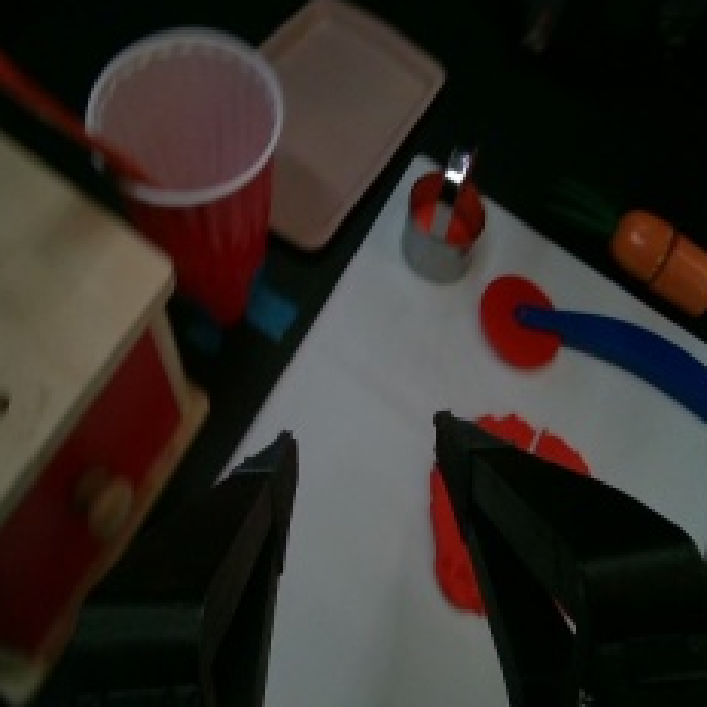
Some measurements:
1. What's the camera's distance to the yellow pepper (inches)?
not in the image
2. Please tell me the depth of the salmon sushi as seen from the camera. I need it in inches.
not in the image
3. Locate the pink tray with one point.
(x=348, y=99)
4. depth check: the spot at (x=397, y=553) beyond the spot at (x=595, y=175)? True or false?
false
